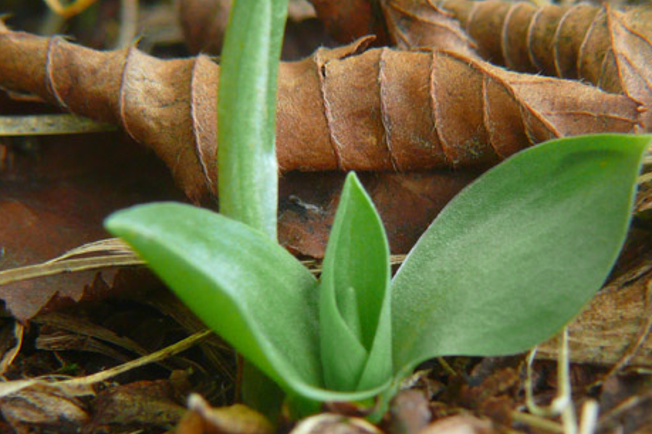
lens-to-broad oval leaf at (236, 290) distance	0.063 metres
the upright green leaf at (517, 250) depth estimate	0.067 metres
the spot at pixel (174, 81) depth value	0.080 metres
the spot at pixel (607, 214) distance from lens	0.066 metres
